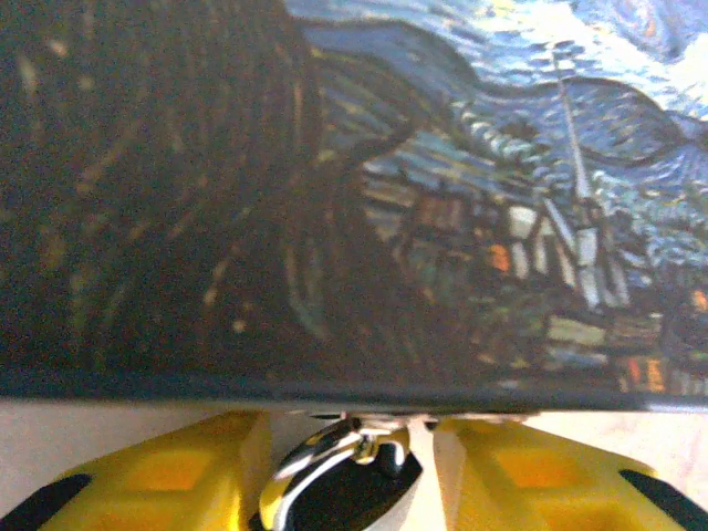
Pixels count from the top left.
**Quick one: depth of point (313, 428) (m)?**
0.103 m

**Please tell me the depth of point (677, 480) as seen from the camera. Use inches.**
6.3 in

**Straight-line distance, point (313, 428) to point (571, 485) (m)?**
0.057 m

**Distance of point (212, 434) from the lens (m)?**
0.076 m

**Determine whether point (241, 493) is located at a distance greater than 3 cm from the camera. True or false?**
true

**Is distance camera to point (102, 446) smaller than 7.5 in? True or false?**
true

